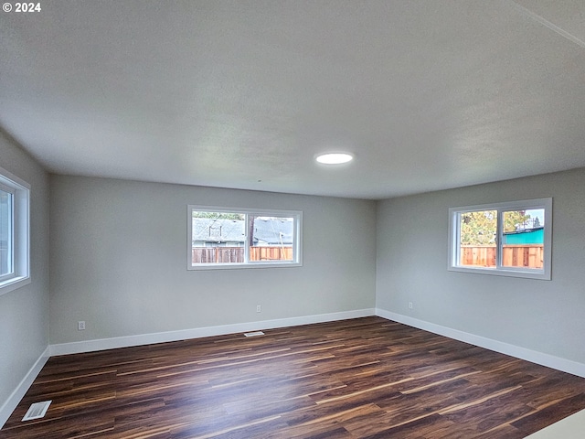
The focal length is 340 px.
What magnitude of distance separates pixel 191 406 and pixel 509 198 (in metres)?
4.45

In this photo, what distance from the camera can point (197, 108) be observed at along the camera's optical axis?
2.05 m

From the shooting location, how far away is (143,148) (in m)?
3.03

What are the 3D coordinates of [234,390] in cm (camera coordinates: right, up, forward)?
(-57, -167, 330)

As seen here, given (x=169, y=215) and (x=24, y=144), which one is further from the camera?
(x=169, y=215)

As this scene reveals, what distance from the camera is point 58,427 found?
2643 mm

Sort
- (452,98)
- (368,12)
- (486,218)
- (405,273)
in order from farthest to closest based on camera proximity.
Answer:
1. (405,273)
2. (486,218)
3. (452,98)
4. (368,12)

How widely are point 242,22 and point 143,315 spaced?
4.48 m

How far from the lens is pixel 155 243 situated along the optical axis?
4832 millimetres

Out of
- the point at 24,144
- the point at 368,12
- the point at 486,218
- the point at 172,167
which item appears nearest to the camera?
the point at 368,12

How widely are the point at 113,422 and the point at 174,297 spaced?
7.51ft

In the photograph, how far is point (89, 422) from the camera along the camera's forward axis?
8.90 ft

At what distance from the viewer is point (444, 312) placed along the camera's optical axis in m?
5.29

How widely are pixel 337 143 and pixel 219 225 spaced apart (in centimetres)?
310

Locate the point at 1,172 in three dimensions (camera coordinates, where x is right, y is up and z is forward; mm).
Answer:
(-2195, 355, 2553)

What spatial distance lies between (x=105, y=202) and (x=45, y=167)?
0.83 metres

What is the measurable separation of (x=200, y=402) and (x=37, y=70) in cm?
279

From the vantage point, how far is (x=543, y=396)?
127 inches

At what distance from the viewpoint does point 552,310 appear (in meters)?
3.94

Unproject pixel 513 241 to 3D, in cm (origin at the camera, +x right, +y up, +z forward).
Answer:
(293, -30, 449)

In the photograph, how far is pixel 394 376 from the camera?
146 inches

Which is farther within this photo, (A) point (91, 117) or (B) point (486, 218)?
(B) point (486, 218)

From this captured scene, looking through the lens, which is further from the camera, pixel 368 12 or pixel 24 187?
pixel 24 187
